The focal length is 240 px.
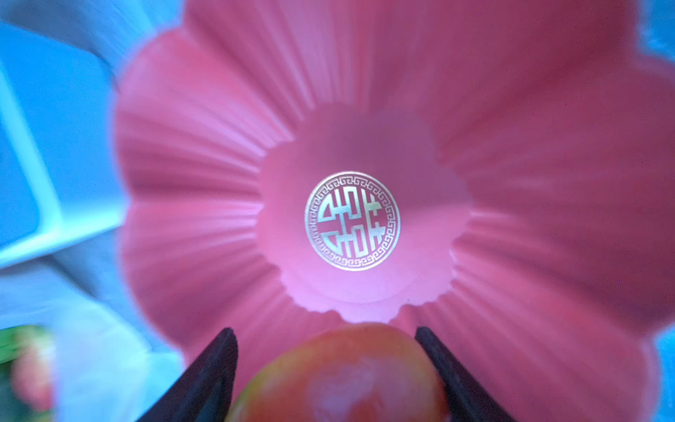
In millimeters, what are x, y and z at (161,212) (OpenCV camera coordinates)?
(-101, 5, 142)

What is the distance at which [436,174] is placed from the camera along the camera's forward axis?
5.19 inches

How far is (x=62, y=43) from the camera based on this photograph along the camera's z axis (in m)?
0.18

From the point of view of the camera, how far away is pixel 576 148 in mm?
88

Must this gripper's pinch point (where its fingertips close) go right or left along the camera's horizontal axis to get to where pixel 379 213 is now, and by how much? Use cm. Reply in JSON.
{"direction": "right", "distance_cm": 3.2}

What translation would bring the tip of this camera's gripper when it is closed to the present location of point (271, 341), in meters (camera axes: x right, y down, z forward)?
(-0.038, 0.037, 0.067)

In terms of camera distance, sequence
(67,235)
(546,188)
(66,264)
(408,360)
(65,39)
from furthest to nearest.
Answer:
(66,264) > (65,39) > (67,235) > (546,188) > (408,360)

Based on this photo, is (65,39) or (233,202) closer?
(233,202)

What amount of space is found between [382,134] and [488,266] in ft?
0.29

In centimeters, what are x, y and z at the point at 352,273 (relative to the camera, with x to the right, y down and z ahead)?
(1.5, 4.3, 15.6)

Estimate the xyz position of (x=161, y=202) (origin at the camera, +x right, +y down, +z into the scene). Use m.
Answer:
(-0.100, -0.001, 0.141)

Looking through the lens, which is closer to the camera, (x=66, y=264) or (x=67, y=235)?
(x=67, y=235)

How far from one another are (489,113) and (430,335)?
0.09 meters

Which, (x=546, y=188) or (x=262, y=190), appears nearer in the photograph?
(x=546, y=188)

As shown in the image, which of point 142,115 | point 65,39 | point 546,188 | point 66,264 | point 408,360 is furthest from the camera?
point 66,264

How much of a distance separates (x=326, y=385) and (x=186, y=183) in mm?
133

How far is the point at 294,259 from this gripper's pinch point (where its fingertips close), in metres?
0.08

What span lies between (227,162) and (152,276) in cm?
8.1

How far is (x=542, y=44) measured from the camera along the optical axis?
8.4 cm

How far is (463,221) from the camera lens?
13.2cm

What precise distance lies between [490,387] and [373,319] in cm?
6.6

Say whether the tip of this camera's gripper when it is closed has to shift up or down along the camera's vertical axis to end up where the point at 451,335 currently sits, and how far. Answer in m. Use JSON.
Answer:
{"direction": "down", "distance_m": 0.019}

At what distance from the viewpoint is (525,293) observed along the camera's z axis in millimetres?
110

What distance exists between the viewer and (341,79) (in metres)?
0.13

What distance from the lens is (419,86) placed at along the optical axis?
0.396ft

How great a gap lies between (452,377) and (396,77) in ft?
0.40

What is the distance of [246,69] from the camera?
0.12 metres
